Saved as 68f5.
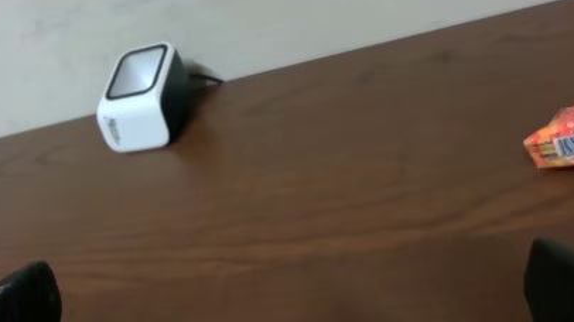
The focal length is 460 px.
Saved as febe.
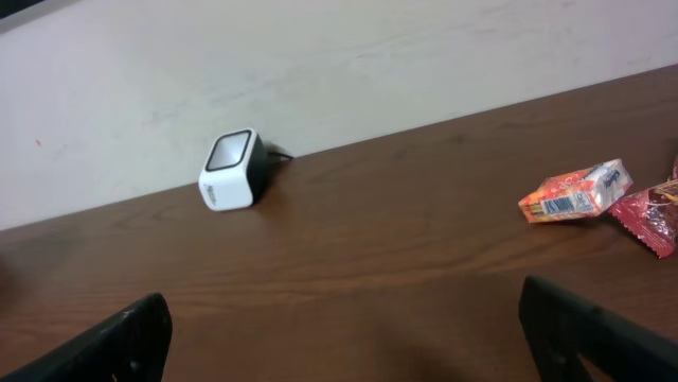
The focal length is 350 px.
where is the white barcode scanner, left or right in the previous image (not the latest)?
left

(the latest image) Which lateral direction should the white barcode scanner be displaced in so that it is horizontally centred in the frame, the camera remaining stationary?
right

